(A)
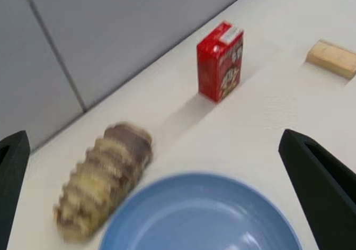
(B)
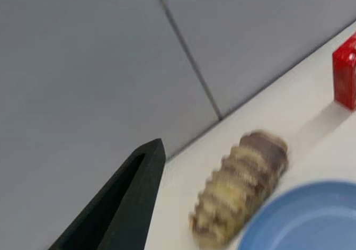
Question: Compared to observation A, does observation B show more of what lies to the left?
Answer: yes

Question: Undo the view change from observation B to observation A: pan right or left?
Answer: left

